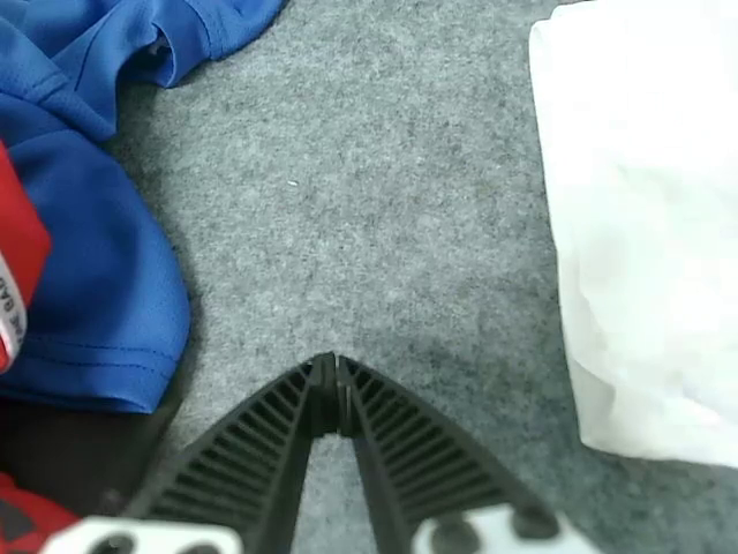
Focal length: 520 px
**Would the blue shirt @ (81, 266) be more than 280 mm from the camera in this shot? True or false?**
false

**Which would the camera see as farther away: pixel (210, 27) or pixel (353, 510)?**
Pixel (210, 27), I'd say.

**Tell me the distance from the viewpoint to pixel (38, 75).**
About 159 mm from the camera.

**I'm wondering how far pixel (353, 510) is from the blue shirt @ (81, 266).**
Best guess: 111 mm.

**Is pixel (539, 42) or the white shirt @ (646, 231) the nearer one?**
Should be the white shirt @ (646, 231).

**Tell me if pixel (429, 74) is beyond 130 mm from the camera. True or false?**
true

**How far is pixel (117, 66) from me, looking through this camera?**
189 mm from the camera.

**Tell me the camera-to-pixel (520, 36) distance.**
Around 204 mm.

